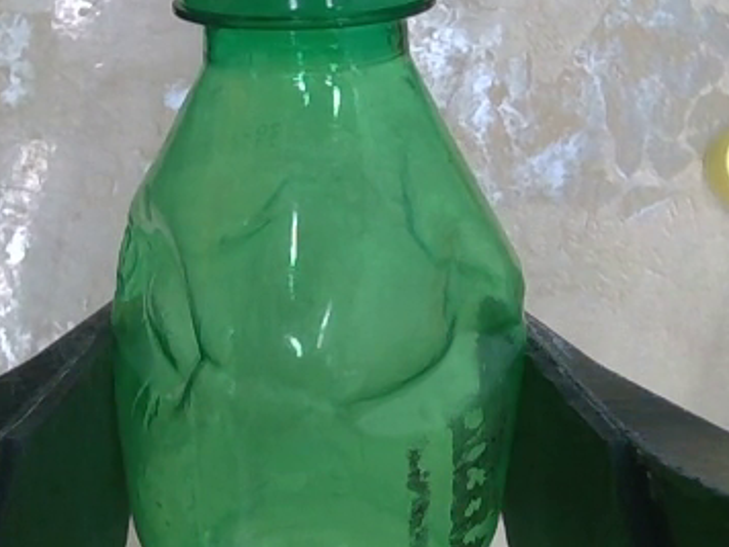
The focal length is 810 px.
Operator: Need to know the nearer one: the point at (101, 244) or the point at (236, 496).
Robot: the point at (236, 496)
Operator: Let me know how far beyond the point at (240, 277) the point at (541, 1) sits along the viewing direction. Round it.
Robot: about 19 centimeters
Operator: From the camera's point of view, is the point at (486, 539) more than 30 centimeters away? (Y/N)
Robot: N
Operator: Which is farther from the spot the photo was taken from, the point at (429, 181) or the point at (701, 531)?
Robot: the point at (429, 181)
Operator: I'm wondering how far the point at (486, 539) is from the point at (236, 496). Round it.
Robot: about 4 centimeters
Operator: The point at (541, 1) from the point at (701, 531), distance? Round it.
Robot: about 25 centimeters
